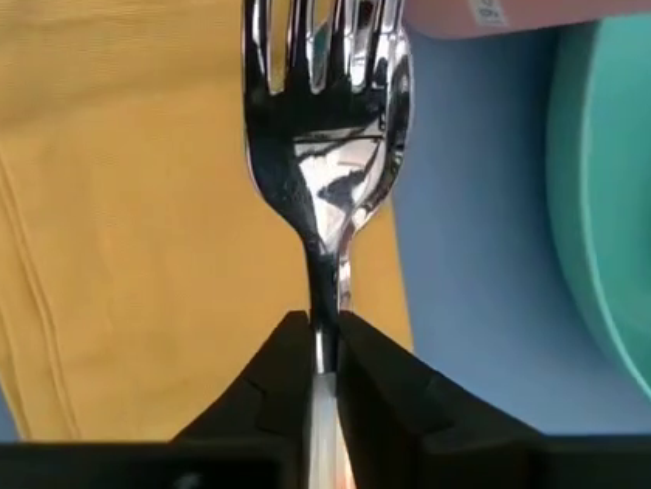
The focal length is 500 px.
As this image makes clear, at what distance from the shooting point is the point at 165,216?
0.458 feet

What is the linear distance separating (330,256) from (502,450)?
0.061 metres

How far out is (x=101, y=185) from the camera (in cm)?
13.2

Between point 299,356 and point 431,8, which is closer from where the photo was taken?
point 299,356

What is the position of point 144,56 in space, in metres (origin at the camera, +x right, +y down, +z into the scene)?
(-0.049, -0.051, 0.130)

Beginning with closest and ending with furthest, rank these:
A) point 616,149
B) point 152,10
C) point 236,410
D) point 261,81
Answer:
point 236,410 → point 261,81 → point 152,10 → point 616,149

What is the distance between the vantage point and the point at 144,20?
0.419 feet

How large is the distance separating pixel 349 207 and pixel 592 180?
0.131 meters

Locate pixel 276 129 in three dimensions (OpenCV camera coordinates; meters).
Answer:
(-0.009, -0.021, 0.093)

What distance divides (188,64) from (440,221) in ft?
0.326

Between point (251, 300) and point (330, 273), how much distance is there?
5.8 centimetres

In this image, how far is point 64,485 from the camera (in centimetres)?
3.4

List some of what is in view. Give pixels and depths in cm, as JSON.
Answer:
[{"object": "yellow napkin", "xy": [79, 188], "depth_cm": 12.9}, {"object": "fork", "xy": [323, 140], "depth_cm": 9.5}]

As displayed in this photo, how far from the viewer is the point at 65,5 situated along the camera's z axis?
11.9 centimetres

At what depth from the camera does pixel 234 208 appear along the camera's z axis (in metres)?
0.147

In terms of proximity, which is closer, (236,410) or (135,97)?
(236,410)

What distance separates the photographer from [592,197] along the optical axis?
0.636 feet

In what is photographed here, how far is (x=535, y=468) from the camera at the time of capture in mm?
38
